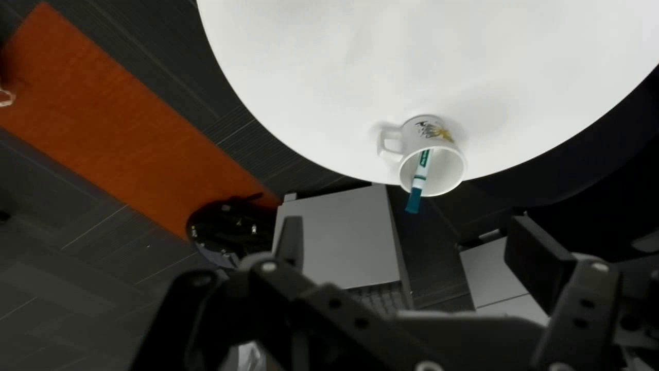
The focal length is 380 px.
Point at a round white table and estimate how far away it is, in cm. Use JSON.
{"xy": [334, 77], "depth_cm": 51.7}
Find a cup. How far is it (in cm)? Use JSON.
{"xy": [417, 133], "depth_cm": 52.1}
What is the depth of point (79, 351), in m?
3.061
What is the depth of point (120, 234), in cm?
196.3
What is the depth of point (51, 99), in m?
1.390
